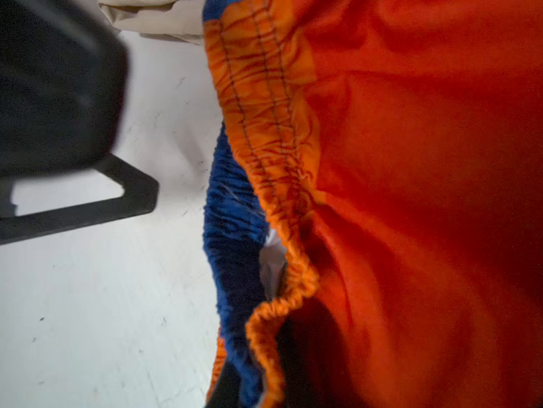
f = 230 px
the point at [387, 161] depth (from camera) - 89 mm
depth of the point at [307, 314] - 90 mm
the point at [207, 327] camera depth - 112 mm
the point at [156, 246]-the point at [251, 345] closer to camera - the point at [251, 345]
